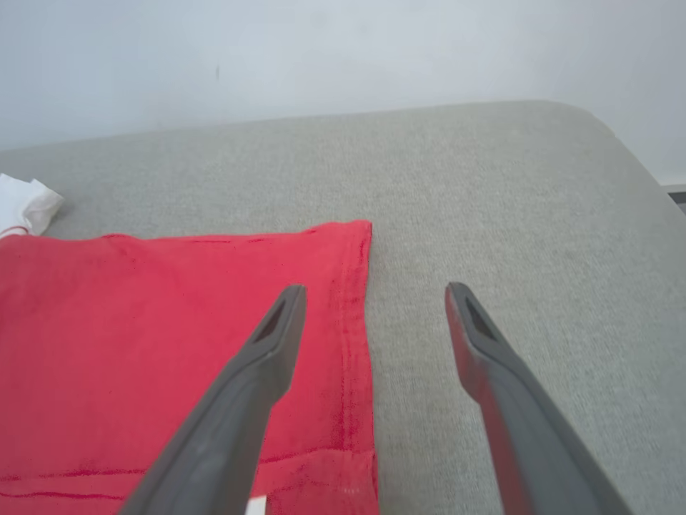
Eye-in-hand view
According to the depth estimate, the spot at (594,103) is 53.2 cm from the camera.
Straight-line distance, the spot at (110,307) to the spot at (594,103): 69.3 cm.
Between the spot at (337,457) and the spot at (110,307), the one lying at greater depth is the spot at (110,307).
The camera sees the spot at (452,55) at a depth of 49.8 cm.
